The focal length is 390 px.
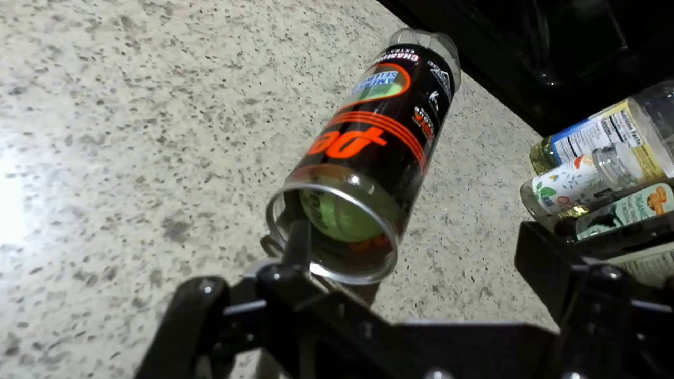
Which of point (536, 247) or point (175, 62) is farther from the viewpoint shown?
point (175, 62)

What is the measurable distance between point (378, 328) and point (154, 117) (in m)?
0.20

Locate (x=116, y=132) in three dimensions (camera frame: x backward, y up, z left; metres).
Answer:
(-0.207, 0.031, 0.120)

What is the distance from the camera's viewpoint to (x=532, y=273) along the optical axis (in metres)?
0.15

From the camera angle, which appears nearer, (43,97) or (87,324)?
(87,324)

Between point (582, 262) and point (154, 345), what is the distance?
0.13m

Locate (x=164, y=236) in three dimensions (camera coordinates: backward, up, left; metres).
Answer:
(-0.199, -0.024, 0.090)

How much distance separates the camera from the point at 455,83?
306 millimetres

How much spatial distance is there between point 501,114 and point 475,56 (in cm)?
8.4

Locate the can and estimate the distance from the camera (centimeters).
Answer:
(379, 126), 22.0 centimeters

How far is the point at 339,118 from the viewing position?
0.771 feet

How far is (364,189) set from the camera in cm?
19.1

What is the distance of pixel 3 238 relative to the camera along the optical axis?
0.528 ft

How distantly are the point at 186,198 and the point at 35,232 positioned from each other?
2.66 inches

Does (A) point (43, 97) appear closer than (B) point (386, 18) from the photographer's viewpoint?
Yes

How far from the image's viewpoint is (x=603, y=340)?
8.1 centimetres

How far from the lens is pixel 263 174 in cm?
25.2

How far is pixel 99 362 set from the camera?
6.39 inches
